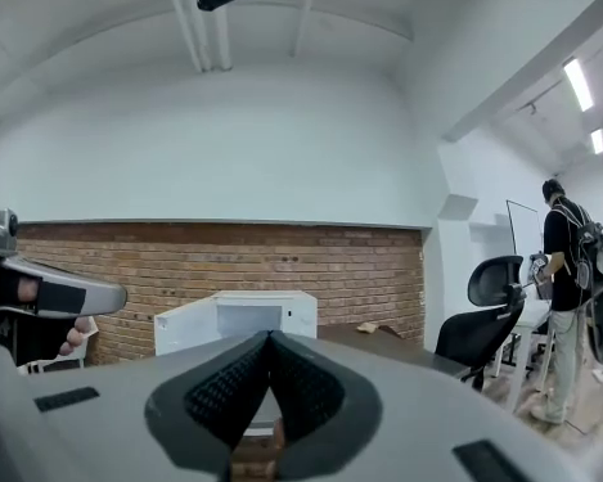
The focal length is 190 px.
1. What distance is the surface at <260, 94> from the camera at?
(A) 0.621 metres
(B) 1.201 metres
(B)
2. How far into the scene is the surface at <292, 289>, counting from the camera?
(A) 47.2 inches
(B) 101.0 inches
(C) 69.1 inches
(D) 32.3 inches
(A)
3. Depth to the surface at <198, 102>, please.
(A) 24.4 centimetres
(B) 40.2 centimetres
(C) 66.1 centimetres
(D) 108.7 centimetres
(D)
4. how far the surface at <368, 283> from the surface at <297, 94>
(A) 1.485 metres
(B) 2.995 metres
(A)
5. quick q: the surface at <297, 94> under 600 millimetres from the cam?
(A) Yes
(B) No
(B)
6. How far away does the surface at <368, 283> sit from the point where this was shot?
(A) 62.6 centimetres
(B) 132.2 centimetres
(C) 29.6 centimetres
(B)
